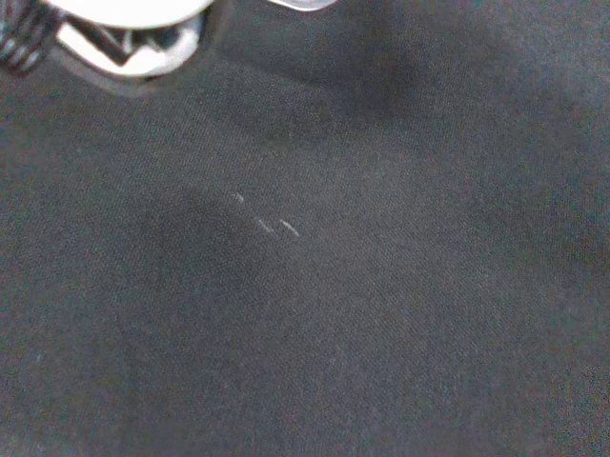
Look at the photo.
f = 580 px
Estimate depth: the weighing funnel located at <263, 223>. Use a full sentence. The depth at the weighing funnel located at <263, 223> is 14.8 centimetres.
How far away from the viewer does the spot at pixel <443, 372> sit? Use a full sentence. In camera coordinates, the spot at pixel <443, 372> has a depth of 14.3 centimetres.
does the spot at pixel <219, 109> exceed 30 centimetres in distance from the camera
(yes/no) no
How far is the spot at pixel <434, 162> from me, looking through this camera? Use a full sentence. The z-distance from the camera to the spot at pixel <434, 162> is 16.4 centimetres.
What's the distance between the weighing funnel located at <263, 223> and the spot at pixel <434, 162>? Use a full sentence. The estimated distance from the spot at pixel <434, 162> to the weighing funnel located at <263, 223> is 5.3 centimetres.
